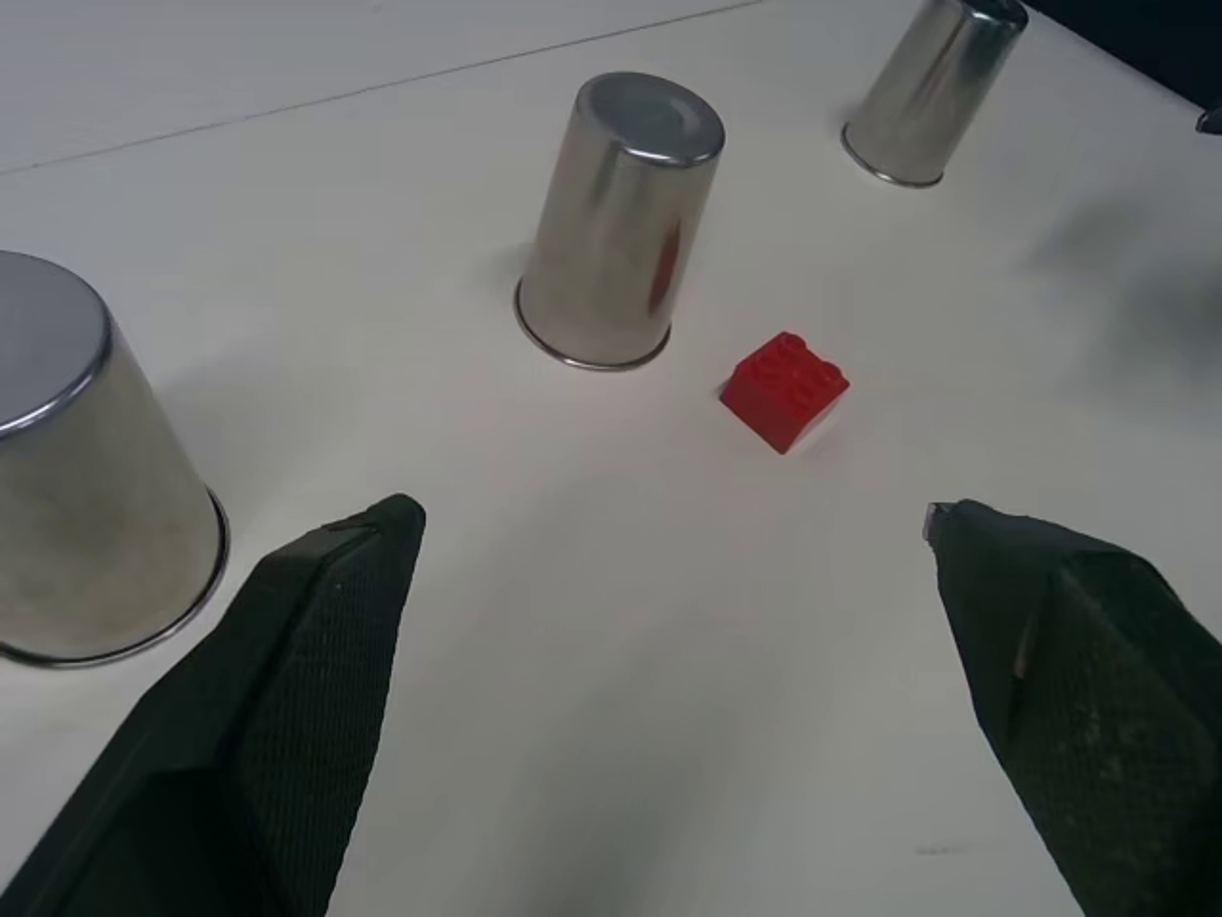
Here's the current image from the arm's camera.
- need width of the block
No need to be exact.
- 3 cm
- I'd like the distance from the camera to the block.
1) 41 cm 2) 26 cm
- 2
